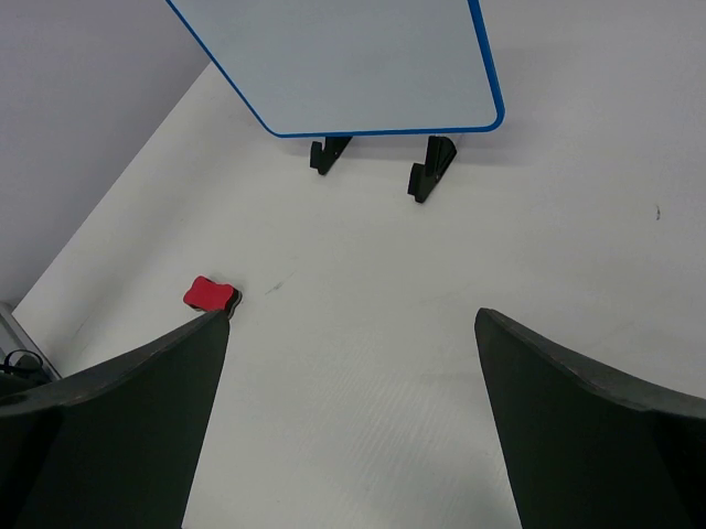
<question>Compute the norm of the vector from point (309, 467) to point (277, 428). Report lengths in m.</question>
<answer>0.050 m</answer>
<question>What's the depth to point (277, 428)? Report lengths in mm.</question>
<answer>390 mm</answer>
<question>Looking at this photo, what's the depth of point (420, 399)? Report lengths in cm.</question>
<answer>34.7 cm</answer>
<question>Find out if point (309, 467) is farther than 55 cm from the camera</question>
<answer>no</answer>
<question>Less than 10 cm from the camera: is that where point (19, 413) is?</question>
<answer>yes</answer>
